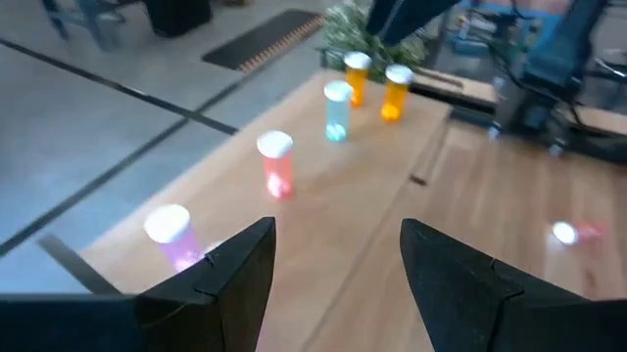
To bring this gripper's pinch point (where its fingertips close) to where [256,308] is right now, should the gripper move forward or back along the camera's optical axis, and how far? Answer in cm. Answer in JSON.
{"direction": "back", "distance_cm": 3.0}

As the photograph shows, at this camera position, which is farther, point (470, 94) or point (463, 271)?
point (470, 94)

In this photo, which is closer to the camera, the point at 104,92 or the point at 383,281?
the point at 383,281

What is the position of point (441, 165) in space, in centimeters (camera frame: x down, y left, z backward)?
(-2.2, -22.1, -55.5)

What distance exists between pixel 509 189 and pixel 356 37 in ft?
1.15

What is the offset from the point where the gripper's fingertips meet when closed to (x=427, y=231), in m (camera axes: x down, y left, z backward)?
(-0.003, -0.023, 0.016)

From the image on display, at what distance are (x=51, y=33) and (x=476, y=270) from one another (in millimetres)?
4035

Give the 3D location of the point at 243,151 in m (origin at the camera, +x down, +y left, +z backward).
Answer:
(-0.030, 0.080, -0.352)

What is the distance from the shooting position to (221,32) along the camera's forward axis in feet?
10.23

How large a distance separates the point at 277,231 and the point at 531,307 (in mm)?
233

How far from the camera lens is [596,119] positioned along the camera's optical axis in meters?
0.58

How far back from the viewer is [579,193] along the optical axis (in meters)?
0.51

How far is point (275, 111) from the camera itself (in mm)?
405

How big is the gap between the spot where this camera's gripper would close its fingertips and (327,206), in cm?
18.6

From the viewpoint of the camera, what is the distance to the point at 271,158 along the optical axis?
26.1 centimetres

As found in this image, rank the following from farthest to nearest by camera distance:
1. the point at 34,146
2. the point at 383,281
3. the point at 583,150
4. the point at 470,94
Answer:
the point at 34,146 > the point at 470,94 > the point at 583,150 > the point at 383,281

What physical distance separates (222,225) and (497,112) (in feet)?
1.94

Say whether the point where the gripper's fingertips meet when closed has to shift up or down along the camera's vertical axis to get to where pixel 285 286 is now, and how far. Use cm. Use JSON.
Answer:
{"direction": "down", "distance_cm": 6.3}

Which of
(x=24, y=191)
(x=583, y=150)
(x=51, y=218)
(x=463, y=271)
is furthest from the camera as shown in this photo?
(x=24, y=191)

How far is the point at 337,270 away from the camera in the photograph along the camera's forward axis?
25.0 centimetres

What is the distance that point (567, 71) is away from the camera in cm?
51.4

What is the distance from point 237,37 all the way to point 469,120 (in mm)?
2893

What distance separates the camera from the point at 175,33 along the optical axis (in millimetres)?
2975

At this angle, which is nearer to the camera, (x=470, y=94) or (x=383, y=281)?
(x=383, y=281)

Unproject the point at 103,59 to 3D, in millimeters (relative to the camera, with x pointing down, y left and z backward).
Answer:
(-1013, 1797, -2657)

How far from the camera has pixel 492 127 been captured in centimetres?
61.5

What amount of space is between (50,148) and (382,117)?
2195mm
